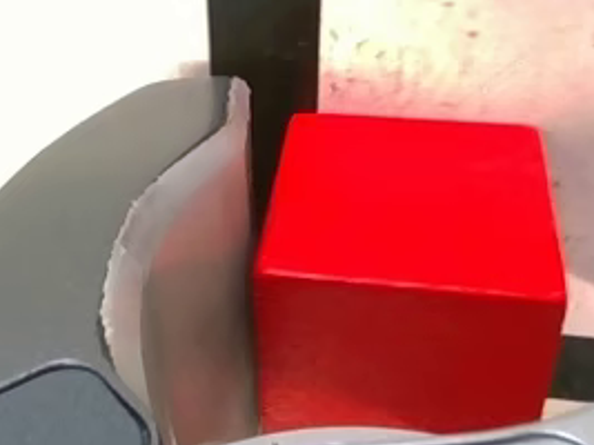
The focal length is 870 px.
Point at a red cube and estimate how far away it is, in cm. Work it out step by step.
Location: (410, 279)
Edge pixels: (254, 272), (563, 276)
Span in the image = √((563 − 254)² + (276 − 272)²) = 309 px
True span ≈ 4.0 cm
Depth = focal length × true span ÷ span in the image = 870 × 4.0 ÷ 309 = 11.3 cm
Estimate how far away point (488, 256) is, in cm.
11.4
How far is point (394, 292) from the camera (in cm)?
11.2
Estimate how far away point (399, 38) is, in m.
0.135
